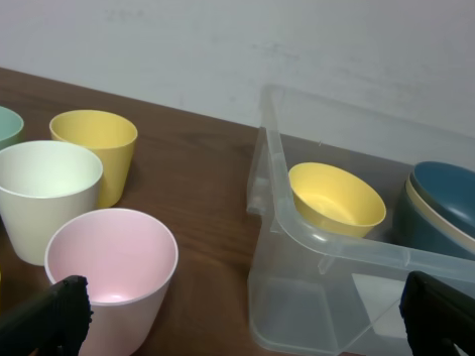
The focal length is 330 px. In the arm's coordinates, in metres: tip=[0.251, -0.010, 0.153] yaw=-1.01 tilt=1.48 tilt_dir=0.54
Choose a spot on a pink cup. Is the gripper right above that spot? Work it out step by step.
Pink cup: at (111, 265)
Where the gripper would land: below the image
Error right in the image ≈ -0.063 m
Error up in the image ≈ 0.109 m
Image right, in the arm's axes = (cos(yaw), sin(yaw)) = (cos(-1.01), sin(-1.01)) = (0.532, -0.847)
Image up, in the arm's axes = (-sin(yaw), cos(yaw)) = (0.847, 0.532)
Move = error right * image right + error up * image up = -0.063 * (0.532, -0.847) + 0.109 * (0.847, 0.532) = (0.059, 0.111) m
Target = tip + move = (0.251, -0.010) + (0.059, 0.111) = (0.310, 0.101) m
Distance to move = sqrt(0.059^2 + 0.111^2) = 0.126 m
Lined up (within 0.02 m)? 0.126 >= 0.02, so no
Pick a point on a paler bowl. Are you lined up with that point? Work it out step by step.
Paler bowl: at (439, 227)
Where the gripper would land: below the image
Error right in the image ≈ 0.231 m
Error up in the image ≈ 0.190 m
Image right, in the arm's axes = (cos(yaw), sin(yaw)) = (cos(-1.01), sin(-1.01)) = (0.532, -0.847)
Image up, in the arm's axes = (-sin(yaw), cos(yaw)) = (0.847, 0.532)
Move = error right * image right + error up * image up = 0.231 * (0.532, -0.847) + 0.190 * (0.847, 0.532) = (0.284, -0.095) m
Target = tip + move = (0.251, -0.010) + (0.284, -0.095) = (0.535, -0.105) m
Distance to move = sqrt(0.284^2 + (-0.095)^2) = 0.299 m
Lined up (within 0.02 m)? 0.299 >= 0.02, so no
